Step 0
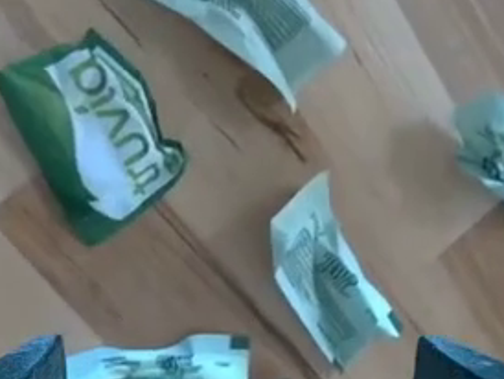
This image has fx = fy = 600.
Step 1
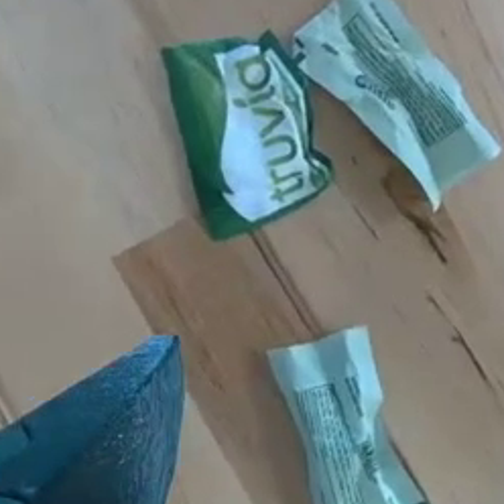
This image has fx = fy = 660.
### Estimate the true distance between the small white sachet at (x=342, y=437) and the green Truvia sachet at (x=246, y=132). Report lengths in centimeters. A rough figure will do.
~9 cm

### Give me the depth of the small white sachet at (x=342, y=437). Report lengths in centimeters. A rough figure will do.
~18 cm

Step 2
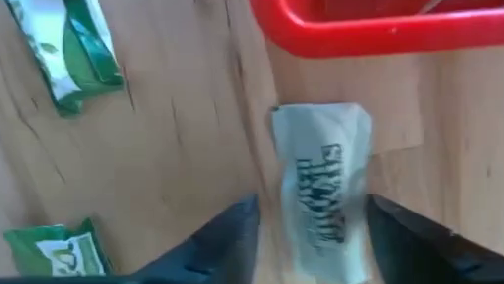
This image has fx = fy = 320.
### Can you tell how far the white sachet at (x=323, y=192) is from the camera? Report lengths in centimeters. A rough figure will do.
~10 cm

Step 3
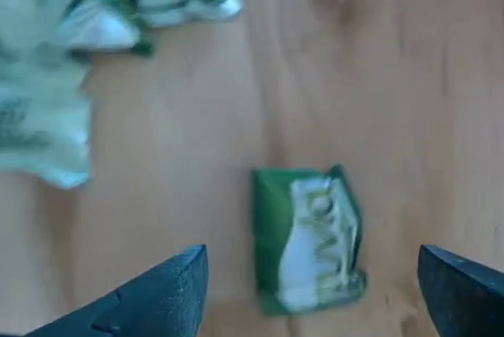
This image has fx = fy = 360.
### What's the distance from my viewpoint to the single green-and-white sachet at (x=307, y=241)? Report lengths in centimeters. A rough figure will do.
~12 cm

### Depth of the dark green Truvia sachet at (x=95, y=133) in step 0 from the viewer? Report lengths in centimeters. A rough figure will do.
~16 cm

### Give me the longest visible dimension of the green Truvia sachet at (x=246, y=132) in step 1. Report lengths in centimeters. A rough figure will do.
~5 cm

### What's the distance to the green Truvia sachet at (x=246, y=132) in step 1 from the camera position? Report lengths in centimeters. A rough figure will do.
~18 cm

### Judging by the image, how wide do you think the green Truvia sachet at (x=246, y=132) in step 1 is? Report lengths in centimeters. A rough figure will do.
~3 cm

